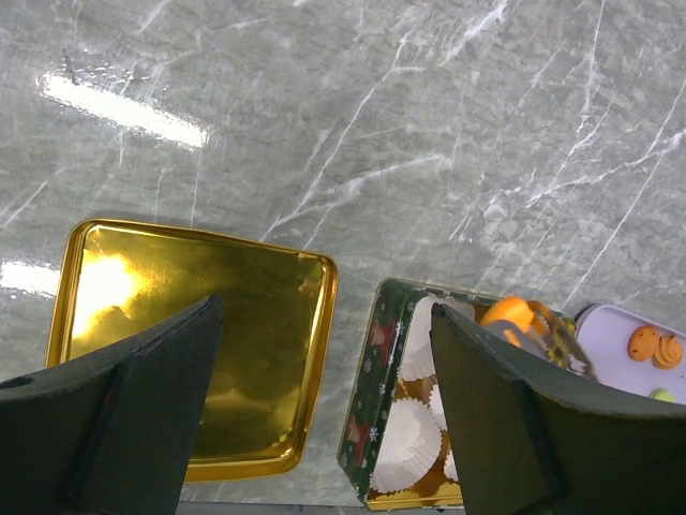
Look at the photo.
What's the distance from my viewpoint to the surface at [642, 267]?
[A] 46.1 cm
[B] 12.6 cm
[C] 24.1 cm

A

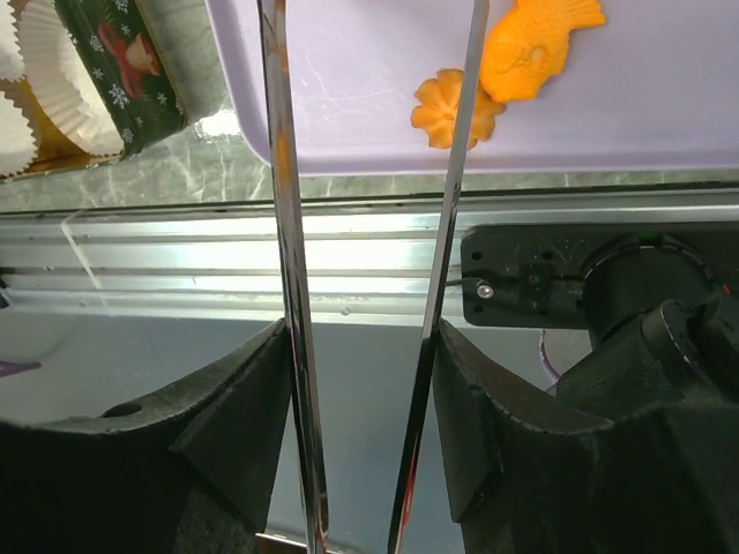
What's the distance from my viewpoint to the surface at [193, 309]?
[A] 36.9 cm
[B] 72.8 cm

A

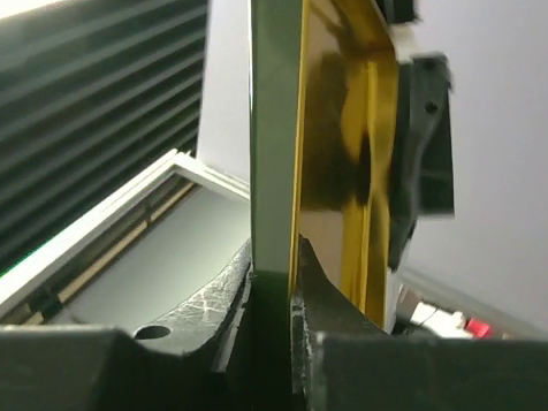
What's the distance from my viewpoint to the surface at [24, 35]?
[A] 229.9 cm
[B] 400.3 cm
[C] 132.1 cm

A

